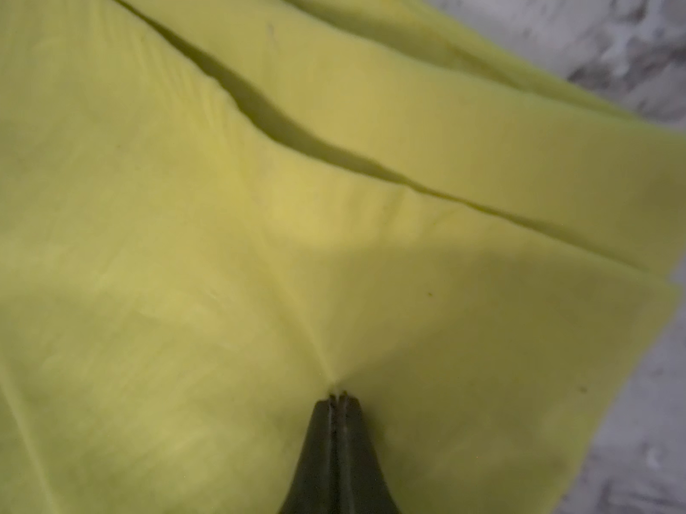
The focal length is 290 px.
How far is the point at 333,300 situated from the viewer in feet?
0.31

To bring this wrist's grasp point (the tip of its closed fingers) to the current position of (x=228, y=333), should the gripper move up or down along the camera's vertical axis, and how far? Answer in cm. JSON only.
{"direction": "up", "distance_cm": 2.6}

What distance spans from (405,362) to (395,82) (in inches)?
3.20

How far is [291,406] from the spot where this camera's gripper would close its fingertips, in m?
0.01

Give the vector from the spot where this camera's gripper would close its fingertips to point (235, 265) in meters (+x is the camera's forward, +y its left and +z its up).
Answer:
(0.001, 0.032, 0.047)

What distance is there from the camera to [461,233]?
9.2 centimetres

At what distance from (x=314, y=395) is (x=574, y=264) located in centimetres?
8.8

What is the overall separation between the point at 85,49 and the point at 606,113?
17.6cm

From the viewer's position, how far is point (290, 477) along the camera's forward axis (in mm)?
96

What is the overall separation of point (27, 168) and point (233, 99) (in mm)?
88

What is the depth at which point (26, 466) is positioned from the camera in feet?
0.31

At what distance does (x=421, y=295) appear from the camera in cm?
9.4

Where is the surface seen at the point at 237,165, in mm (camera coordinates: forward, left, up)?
(94, 35, 29)

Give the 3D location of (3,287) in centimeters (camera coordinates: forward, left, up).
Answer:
(10.1, 12.8, -1.1)

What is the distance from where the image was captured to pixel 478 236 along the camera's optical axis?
0.300 ft

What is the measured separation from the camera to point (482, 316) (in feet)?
0.30

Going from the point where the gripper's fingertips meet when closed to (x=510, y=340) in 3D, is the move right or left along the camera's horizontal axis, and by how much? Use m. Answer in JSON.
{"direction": "right", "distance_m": 0.056}

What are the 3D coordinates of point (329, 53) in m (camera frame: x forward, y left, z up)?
(0.089, 0.004, 0.059)

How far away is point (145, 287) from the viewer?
97mm

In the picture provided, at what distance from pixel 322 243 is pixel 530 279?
0.06 m

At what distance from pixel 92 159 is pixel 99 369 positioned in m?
0.07

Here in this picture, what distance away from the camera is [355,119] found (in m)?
0.09
